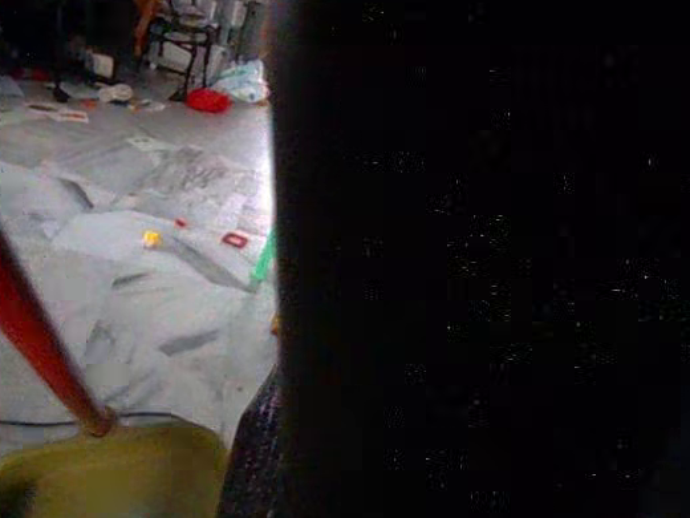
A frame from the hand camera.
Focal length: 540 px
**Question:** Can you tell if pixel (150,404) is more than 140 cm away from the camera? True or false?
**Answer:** False.

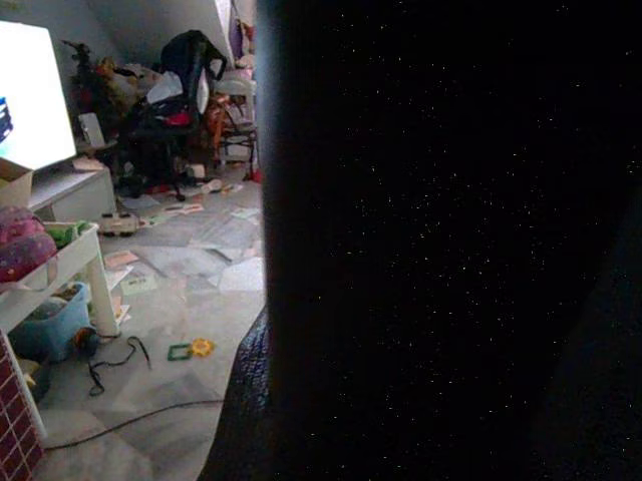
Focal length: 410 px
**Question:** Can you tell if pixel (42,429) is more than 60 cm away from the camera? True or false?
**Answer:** True.

